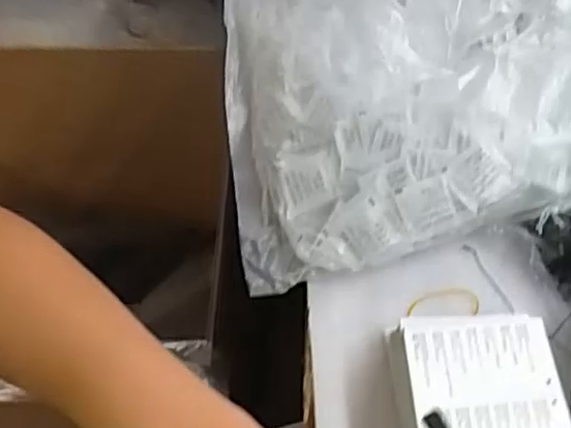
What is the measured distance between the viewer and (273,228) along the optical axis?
20.16 inches

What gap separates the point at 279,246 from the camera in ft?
1.658

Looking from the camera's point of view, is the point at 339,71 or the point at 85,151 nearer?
the point at 339,71

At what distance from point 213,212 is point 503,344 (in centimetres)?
79.2

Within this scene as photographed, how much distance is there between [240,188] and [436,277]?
0.544 ft

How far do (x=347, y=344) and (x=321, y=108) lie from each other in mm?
182

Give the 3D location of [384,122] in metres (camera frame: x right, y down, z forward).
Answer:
(0.074, -0.068, 0.499)

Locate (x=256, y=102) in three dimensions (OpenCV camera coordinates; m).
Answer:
(-0.022, -0.090, 0.565)

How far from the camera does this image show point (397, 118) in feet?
1.635

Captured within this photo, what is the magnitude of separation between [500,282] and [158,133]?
0.705 m

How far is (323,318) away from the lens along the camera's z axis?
48.2 centimetres

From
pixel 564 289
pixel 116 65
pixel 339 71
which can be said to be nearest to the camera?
pixel 564 289

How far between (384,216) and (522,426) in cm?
17.9

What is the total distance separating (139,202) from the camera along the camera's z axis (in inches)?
45.30

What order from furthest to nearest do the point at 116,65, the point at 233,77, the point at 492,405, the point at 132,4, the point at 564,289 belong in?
the point at 132,4 > the point at 116,65 > the point at 233,77 > the point at 564,289 > the point at 492,405

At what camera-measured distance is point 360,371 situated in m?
0.456

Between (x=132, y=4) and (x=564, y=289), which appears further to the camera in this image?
(x=132, y=4)

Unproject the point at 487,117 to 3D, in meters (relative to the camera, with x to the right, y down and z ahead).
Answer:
(0.150, -0.072, 0.487)

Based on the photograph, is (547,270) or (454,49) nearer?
(547,270)

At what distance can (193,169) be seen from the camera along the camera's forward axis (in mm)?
1112

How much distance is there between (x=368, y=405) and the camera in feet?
1.452

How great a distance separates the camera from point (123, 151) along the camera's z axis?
110.2 centimetres

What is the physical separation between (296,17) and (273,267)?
0.224 meters
